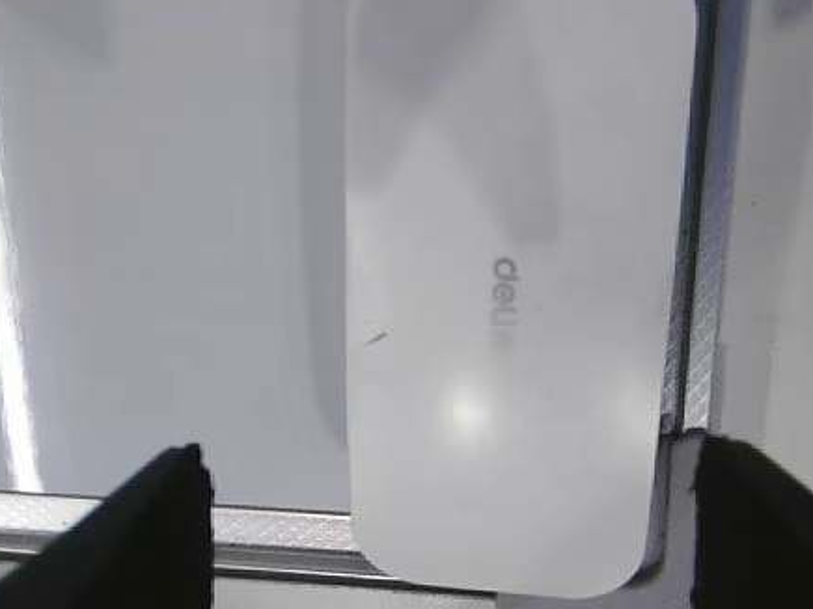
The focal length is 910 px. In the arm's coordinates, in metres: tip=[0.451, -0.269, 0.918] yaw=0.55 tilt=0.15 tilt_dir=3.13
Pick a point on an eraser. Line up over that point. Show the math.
Eraser: pixel (515, 257)
Where the gripper would land: (480, 337)
Gap right in the picture ≈ 0.006 m
Gap up in the picture ≈ 0.016 m
Picture right, in the arm's axes = (cos(yaw), sin(yaw)) = (cos(0.55), sin(0.55)) = (0.853, 0.523)
Picture up, in the arm's axes = (-sin(yaw), cos(yaw)) = (-0.523, 0.853)
Move = gap right × picture right + gap up × picture up = 0.006 × (0.853, 0.523) + 0.016 × (-0.523, 0.853) = (-0.003, 0.017) m
Goal = tip + move = (0.451, -0.269) + (-0.003, 0.017) = (0.448, -0.252) m
Length of the move = √((-0.003)² + 0.017²) = 0.017 m
Lined up before the move (within 0.02 m)? 0.017 < 0.02, so yes
